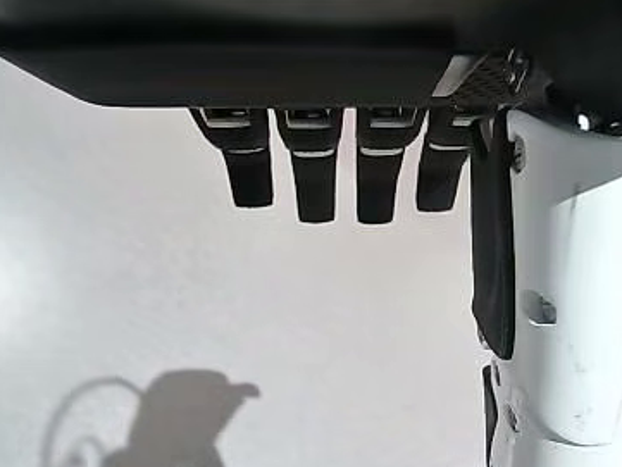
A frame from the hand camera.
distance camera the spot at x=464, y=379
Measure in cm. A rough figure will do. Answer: about 73 centimeters
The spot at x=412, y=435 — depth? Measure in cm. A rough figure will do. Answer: about 67 centimeters
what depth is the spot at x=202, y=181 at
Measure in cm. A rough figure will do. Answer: about 77 centimeters
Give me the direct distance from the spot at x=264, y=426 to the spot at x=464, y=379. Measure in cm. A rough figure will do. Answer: about 27 centimeters
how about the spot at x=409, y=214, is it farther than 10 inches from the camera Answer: yep
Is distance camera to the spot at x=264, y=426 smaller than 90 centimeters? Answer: yep
